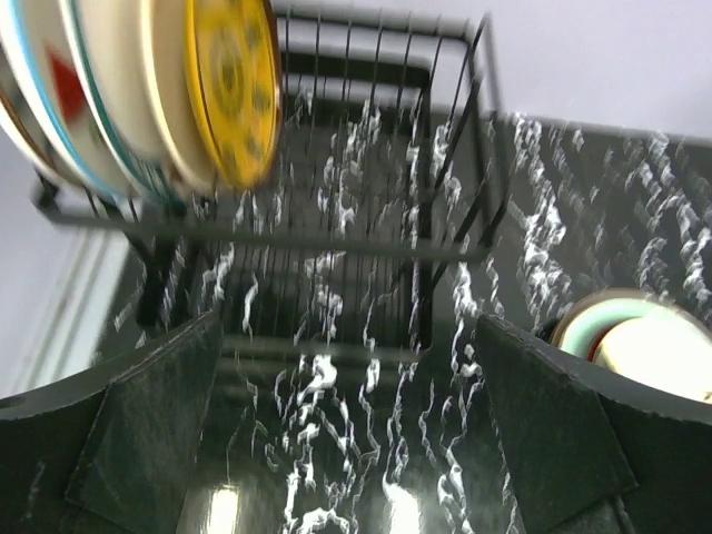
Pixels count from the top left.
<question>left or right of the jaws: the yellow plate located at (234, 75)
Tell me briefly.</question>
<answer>For the yellow plate located at (234, 75), it's left.</answer>
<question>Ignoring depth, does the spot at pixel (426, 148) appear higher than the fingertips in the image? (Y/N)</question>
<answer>Y.</answer>
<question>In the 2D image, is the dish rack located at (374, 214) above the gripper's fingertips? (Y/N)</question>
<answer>Y.</answer>
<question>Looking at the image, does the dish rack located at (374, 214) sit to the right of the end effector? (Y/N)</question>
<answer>Y</answer>
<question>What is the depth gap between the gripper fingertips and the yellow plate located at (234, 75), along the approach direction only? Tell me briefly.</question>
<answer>195 mm more.</answer>
